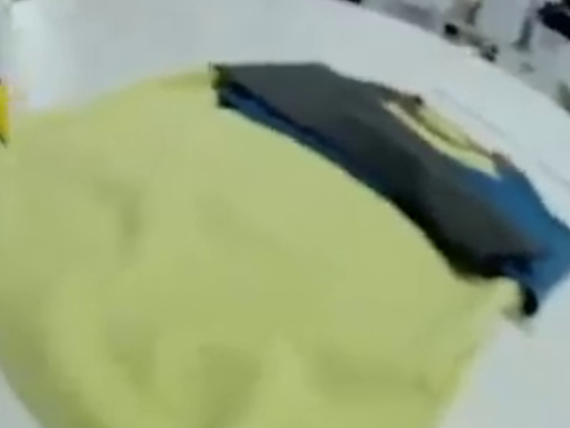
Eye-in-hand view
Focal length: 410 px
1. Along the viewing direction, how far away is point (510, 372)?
16.8 cm
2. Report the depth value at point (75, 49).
47.8 cm
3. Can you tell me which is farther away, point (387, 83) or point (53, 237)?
Point (387, 83)
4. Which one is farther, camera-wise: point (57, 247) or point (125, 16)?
Point (125, 16)
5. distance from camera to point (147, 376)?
13.1 cm
